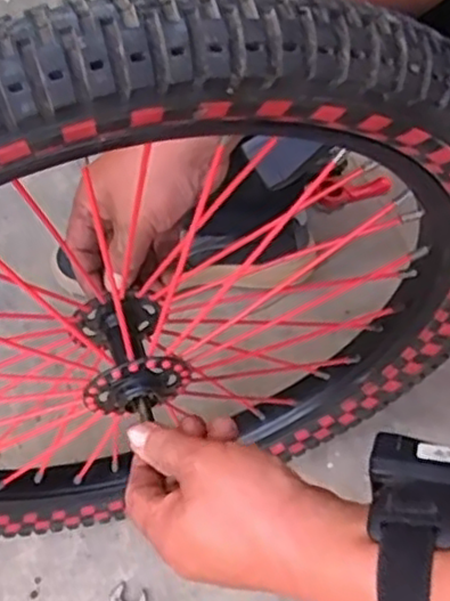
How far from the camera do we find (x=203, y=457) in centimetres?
37.2

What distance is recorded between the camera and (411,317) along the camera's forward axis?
526mm

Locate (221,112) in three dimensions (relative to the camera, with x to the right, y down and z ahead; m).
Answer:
(-0.002, -0.073, 0.270)

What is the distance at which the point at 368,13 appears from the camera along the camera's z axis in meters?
0.29

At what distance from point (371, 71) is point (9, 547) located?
1.759 ft

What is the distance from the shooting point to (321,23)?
0.879ft

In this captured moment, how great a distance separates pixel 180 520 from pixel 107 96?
221 mm

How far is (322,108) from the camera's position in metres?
0.29

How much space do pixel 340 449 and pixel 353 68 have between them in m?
0.49

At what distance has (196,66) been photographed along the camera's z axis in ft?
0.81

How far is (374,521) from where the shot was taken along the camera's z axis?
12.97 inches

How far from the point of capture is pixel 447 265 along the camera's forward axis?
0.46 metres

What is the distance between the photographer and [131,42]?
23.8 cm

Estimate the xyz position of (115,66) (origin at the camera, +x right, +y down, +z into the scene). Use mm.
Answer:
(-39, -82, 239)

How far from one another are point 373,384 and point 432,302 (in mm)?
114

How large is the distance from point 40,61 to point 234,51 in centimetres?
7.0

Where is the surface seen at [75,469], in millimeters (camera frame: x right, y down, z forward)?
(-130, 143, 604)
